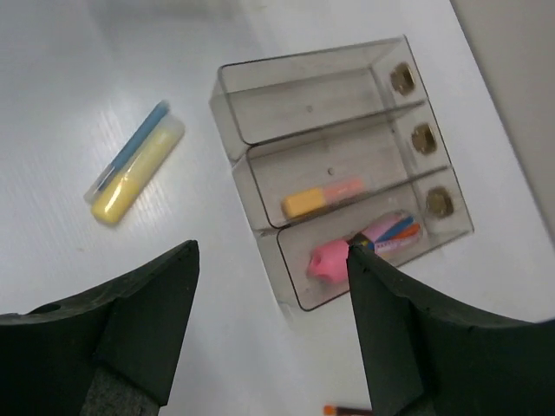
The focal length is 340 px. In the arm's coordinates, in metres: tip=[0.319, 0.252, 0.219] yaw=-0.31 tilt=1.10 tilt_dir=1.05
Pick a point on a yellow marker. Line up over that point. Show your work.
Yellow marker: pixel (120, 194)
Going straight down, the gripper lands at: (203, 260)
Error right in the image ~ -0.079 m
Error up in the image ~ 0.057 m
Image right, in the arm's axes = (cos(yaw), sin(yaw)) = (cos(-0.31), sin(-0.31)) = (0.952, -0.305)
Image up, in the arm's axes = (-sin(yaw), cos(yaw)) = (0.305, 0.952)
Move = error right * image right + error up * image up = -0.079 * (0.952, -0.305) + 0.057 * (0.305, 0.952) = (-0.058, 0.078) m
Goal = tip + move = (0.319, 0.252) + (-0.058, 0.078) = (0.261, 0.330) m
Length of the move = sqrt((-0.058)**2 + 0.078**2) = 0.097 m
Already lined up (within 0.02 m)? 0.097 >= 0.02, so no
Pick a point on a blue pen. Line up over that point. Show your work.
Blue pen: pixel (160, 110)
Going straight down, the gripper lands at: (203, 260)
Error right in the image ~ -0.050 m
Error up in the image ~ 0.144 m
Image right, in the arm's axes = (cos(yaw), sin(yaw)) = (cos(-0.31), sin(-0.31)) = (0.952, -0.305)
Image up, in the arm's axes = (-sin(yaw), cos(yaw)) = (0.305, 0.952)
Move = error right * image right + error up * image up = -0.050 * (0.952, -0.305) + 0.144 * (0.305, 0.952) = (-0.004, 0.152) m
Goal = tip + move = (0.319, 0.252) + (-0.004, 0.152) = (0.315, 0.404) m
Length of the move = sqrt((-0.004)**2 + 0.152**2) = 0.152 m
Already lined up (within 0.02 m)? 0.152 >= 0.02, so no
